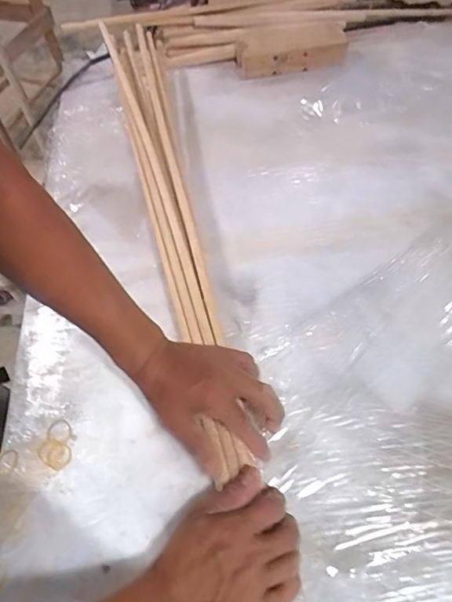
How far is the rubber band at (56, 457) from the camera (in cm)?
53.5
